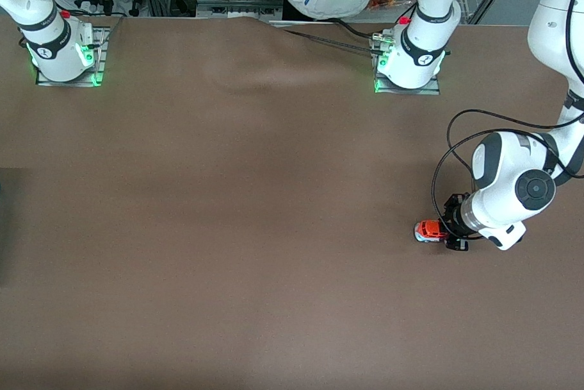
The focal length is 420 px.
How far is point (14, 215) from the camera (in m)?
1.12
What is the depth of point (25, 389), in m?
0.98
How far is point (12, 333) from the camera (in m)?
1.02
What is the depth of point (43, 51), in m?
1.15
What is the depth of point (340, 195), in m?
1.14
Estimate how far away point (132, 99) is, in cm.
123.5
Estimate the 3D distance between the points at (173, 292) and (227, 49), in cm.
75.4
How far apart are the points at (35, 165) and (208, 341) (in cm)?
68.6
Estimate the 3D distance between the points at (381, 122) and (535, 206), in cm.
56.8
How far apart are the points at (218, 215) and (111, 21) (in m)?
0.74
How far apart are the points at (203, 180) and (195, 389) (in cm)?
53.7
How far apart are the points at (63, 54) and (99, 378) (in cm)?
89.0
